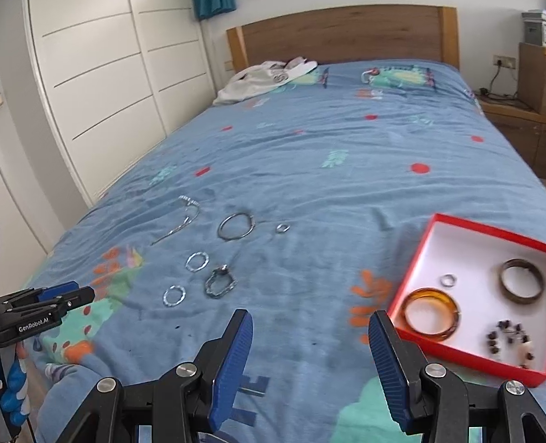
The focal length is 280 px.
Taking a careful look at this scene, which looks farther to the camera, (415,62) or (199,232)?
(415,62)

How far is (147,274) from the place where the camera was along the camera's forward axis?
472 mm

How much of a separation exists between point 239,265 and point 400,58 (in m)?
1.695

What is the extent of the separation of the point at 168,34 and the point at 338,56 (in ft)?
3.830

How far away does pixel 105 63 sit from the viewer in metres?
1.146

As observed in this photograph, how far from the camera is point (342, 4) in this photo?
1.372 metres

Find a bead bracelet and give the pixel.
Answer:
(511,341)

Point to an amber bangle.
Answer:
[430, 314]

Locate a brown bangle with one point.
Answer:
(522, 285)

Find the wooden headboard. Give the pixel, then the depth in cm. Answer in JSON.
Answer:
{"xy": [339, 35], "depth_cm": 148.7}

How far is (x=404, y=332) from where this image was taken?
0.249 meters

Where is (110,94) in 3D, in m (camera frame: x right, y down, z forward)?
(-0.900, -0.696, 1.237)

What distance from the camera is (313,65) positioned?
1440mm

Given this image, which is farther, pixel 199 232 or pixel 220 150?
pixel 220 150

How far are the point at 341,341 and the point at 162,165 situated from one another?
85.0 centimetres

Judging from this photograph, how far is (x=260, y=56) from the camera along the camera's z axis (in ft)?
5.803

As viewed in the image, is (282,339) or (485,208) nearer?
(282,339)

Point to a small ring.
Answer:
[449, 281]

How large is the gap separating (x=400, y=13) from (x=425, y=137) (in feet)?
4.097

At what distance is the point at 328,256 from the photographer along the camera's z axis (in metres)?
0.394

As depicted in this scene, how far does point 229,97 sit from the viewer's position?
1500 millimetres

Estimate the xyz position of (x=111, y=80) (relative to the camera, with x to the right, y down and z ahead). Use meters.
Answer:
(-0.906, -0.779, 1.221)
